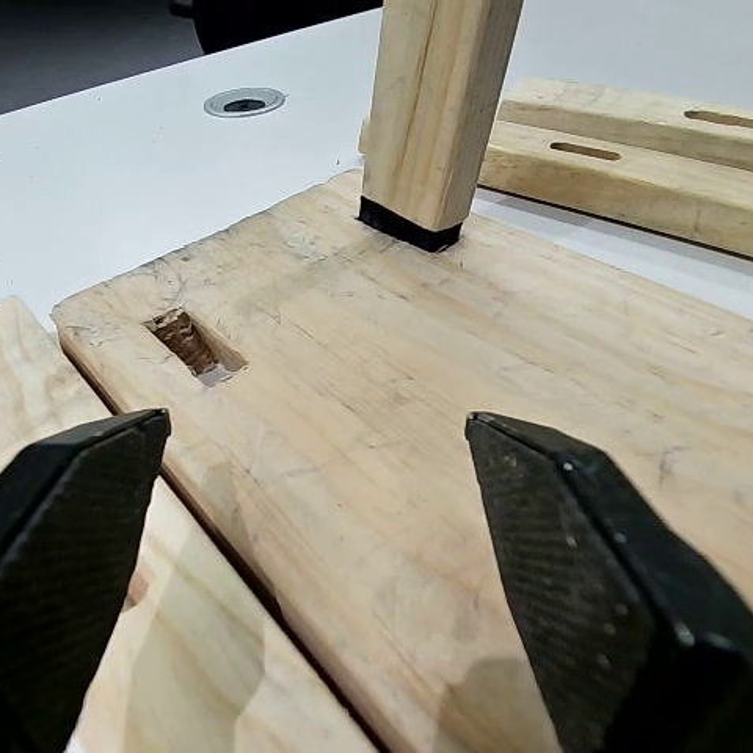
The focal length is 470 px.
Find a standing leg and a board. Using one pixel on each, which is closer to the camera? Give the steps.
Standing leg: at (435, 110), depth: about 14.0 cm
Board: at (455, 407), depth: about 11.9 cm
Depths: 11.9 < 14.0
Closer: board
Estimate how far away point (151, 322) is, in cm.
14.8
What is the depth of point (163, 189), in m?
0.27
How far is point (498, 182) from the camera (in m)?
0.24
